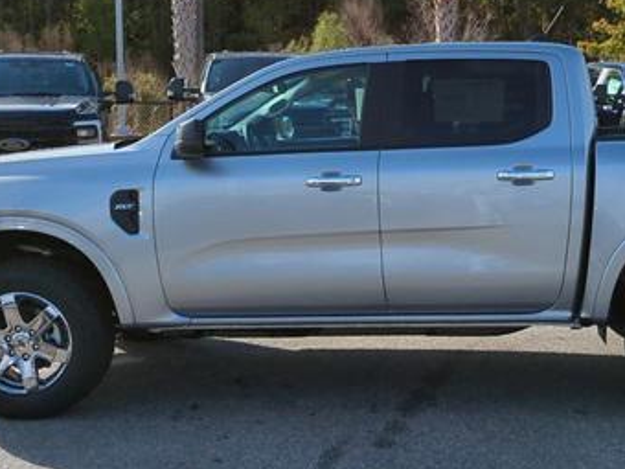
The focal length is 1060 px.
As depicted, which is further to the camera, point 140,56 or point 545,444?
point 140,56

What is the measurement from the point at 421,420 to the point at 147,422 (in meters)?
1.42

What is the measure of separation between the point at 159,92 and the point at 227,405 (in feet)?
62.2

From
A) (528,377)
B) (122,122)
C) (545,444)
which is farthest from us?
(122,122)

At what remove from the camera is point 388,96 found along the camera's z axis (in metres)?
5.42

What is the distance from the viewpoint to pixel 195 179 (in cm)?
538

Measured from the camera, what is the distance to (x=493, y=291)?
17.3ft

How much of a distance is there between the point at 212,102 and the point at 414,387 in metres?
1.99

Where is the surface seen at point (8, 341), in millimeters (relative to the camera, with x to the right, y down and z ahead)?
(-1536, 537, 5615)

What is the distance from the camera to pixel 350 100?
5.46m

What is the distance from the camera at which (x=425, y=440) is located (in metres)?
5.21

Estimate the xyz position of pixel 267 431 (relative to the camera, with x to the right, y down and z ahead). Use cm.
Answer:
(-22, 99, 545)

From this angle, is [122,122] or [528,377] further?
[122,122]

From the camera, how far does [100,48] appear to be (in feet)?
135

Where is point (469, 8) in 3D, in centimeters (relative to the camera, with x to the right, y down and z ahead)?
(593, -857, 3950)

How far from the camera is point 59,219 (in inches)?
215

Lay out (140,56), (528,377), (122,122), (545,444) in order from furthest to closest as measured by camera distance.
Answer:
(140,56) → (122,122) → (528,377) → (545,444)

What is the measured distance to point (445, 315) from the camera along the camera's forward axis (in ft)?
17.6

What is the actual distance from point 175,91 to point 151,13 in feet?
101

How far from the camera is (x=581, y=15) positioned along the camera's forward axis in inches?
1692

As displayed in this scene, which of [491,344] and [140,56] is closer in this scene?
[491,344]

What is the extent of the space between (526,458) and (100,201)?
2.43m

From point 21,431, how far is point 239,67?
30.4 feet
